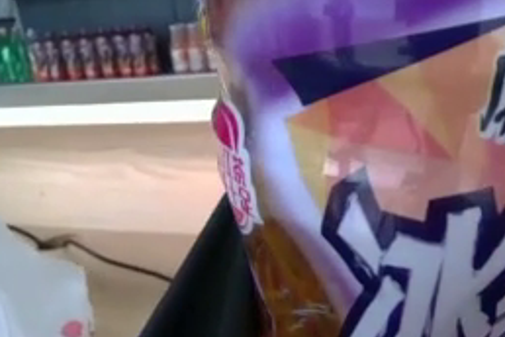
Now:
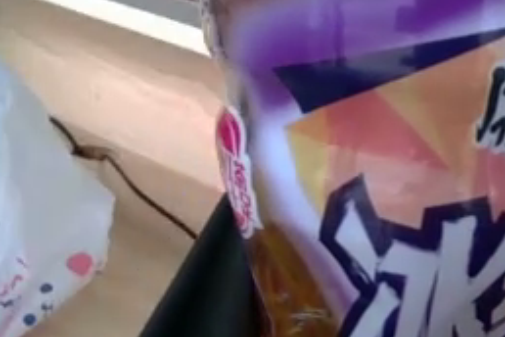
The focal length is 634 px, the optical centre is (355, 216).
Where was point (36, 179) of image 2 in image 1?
[11, 274]
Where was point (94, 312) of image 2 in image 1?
out of view
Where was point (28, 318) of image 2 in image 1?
out of view
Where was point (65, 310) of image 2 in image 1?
out of view
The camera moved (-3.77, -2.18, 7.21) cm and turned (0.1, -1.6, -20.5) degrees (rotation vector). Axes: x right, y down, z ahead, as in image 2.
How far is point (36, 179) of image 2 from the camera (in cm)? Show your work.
Match in image 1: (11, 274)
Lens distortion: small
With the camera's turn undone = (11, 274) rotated by (-0.1, 1.6, 20.5) degrees = (35, 155)
Disparity in y = 155 − 179 = -24 px
Pixels from centre = 155 − 216 = -61 px
Depth = (focal length × move down − pixels from centre × move ahead) / disparity = (634 × (-2.18) − (-61) × 7.21) / (-24) = (-1382.12 − (-439.81)) / (-24) = -942.31 / (-24) = 39.3 cm
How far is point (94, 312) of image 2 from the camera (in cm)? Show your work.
Match in image 1: out of view, so can't triangulate
Depth by eye ≈ 45.8 cm
